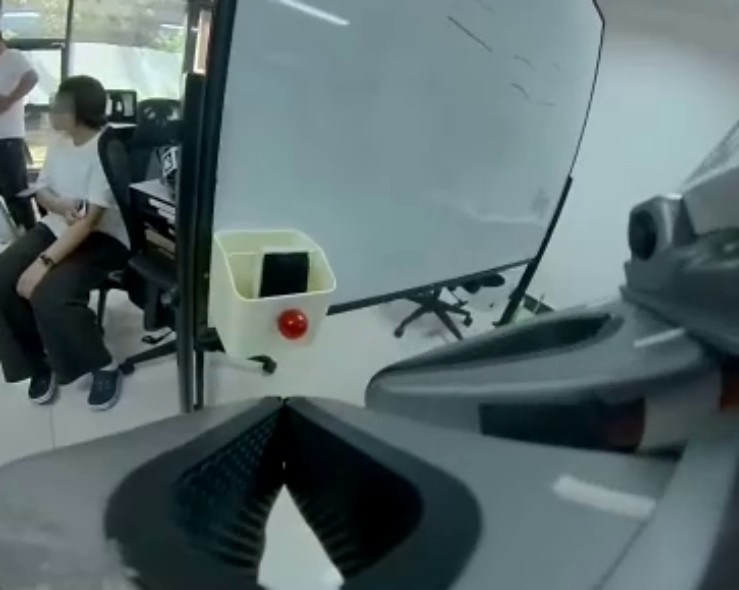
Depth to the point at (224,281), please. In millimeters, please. around 285 mm
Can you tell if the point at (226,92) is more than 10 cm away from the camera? yes
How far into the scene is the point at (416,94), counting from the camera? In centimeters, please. around 39.3 cm
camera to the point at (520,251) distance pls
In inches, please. around 38.8 in
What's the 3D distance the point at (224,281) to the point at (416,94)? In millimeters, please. around 366 mm
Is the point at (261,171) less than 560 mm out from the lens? yes
